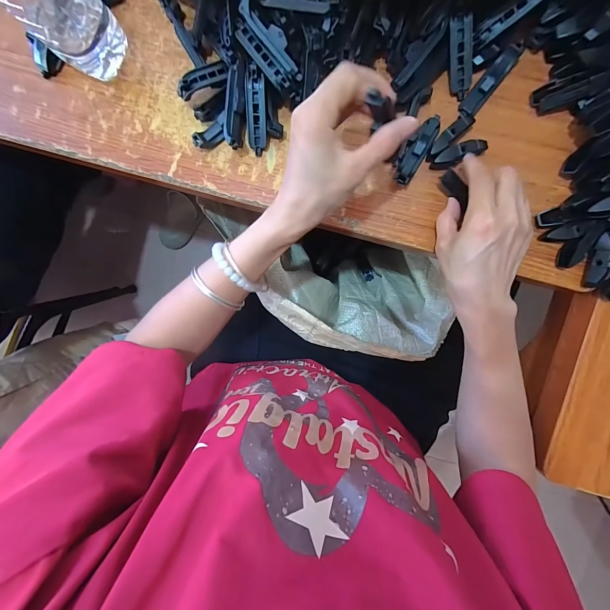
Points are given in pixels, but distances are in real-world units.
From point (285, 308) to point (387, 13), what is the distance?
0.296 meters

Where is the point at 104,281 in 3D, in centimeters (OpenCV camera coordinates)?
(-68.5, -8.0, 100.8)

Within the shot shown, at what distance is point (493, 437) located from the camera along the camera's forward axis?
0.291 meters

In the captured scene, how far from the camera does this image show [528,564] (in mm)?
197

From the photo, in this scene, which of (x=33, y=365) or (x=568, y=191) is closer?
(x=568, y=191)

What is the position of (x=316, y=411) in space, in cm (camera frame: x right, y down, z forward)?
(1.0, 9.5, 26.1)

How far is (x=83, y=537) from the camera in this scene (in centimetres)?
13.9

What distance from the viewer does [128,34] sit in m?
0.303

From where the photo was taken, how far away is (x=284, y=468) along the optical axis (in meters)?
0.188

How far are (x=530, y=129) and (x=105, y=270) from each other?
113.6cm

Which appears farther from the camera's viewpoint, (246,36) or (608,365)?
(608,365)

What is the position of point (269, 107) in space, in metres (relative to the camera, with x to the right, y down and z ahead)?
(-0.035, -0.192, 0.287)

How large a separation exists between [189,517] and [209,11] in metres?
0.408

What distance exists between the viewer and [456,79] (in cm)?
28.5

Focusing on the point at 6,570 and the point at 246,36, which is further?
the point at 246,36

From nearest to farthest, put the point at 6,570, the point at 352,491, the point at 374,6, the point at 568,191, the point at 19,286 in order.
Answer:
the point at 6,570
the point at 352,491
the point at 374,6
the point at 568,191
the point at 19,286

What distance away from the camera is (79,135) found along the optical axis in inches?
12.31

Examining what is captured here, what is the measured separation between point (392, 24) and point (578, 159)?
21.5 centimetres

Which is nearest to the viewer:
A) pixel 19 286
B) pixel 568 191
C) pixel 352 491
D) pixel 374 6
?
pixel 352 491

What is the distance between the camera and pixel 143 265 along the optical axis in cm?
90.3

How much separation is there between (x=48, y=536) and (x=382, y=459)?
0.662 ft

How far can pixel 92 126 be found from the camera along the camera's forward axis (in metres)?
0.313

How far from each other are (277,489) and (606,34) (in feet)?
1.454
